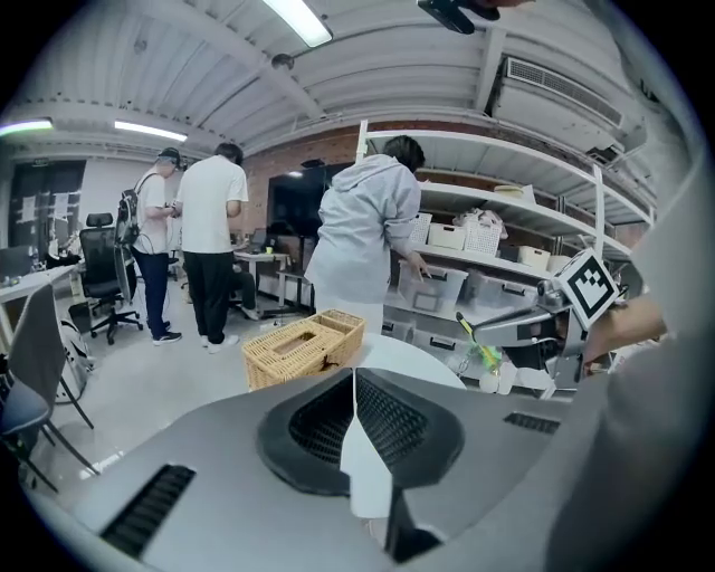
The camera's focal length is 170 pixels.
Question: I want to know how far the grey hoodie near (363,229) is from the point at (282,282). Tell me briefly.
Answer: About 1.93m, straight-line.

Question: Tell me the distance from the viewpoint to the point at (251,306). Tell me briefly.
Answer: About 1.80m from the camera.

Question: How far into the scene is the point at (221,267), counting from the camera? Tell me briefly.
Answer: 1.06m, roughly.

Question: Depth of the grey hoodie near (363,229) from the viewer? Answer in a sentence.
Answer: It's roughly 0.64m from the lens.

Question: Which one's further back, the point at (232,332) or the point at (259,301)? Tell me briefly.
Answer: Probably the point at (259,301).

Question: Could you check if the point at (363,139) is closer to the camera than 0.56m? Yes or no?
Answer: No.

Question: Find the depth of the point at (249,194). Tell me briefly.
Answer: Somewhere near 2.52m.

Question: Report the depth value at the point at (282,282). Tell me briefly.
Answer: Close to 2.25m.

